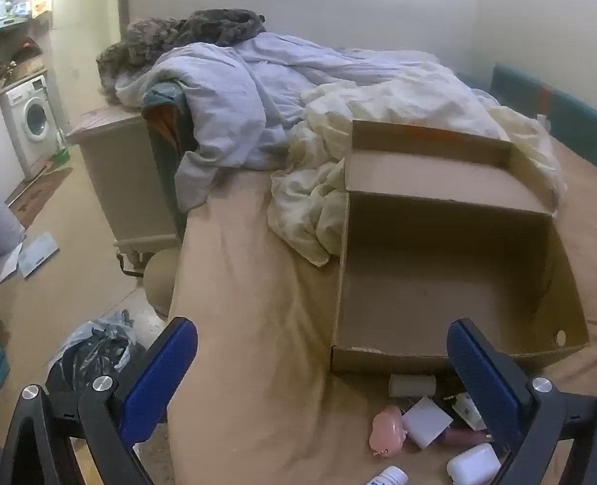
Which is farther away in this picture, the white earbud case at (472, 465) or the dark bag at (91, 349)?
dark bag
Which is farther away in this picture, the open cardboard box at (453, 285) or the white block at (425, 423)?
open cardboard box
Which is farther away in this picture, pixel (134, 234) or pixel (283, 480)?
pixel (134, 234)
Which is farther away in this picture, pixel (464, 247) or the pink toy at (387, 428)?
pixel (464, 247)
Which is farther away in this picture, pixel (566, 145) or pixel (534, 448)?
pixel (566, 145)
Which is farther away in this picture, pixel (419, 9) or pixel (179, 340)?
pixel (419, 9)
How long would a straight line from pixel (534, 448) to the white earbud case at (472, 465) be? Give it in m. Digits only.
0.254
